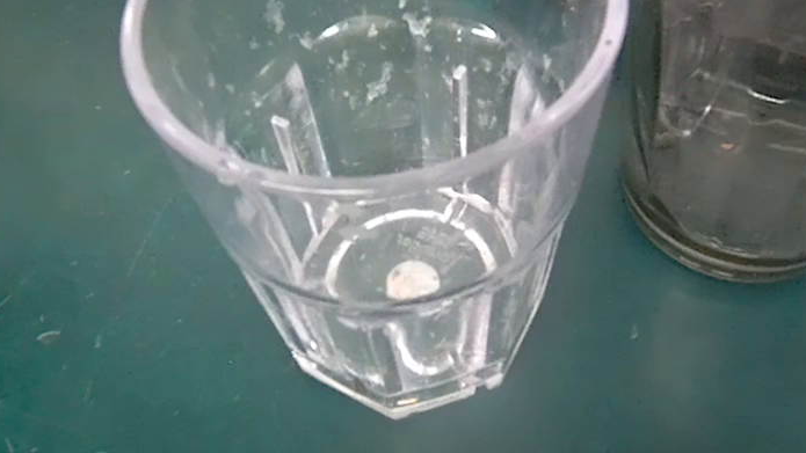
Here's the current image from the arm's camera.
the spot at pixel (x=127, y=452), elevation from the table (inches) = 0.0
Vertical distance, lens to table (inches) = 6.8
